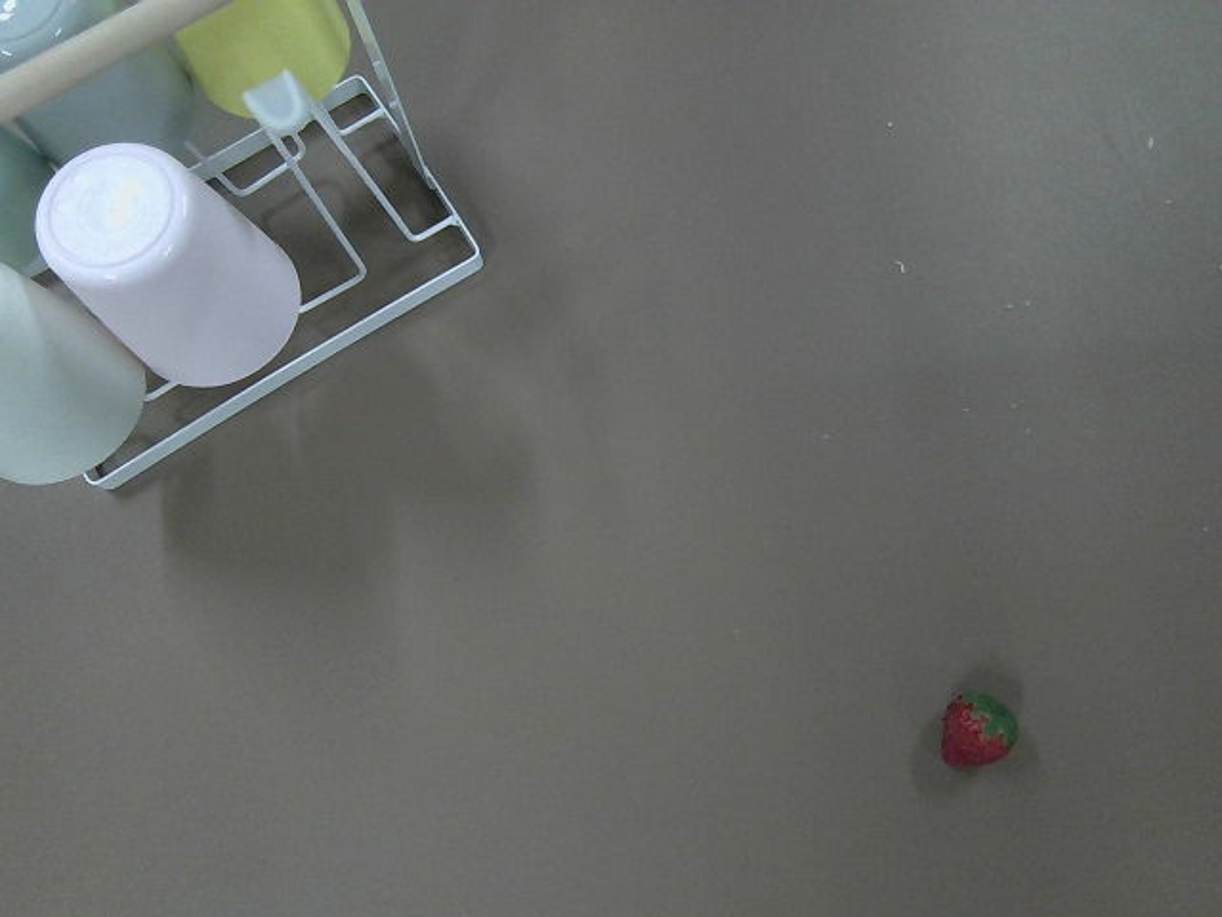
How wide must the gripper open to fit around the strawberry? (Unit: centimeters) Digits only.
3.2
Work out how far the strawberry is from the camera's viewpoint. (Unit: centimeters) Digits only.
39.7
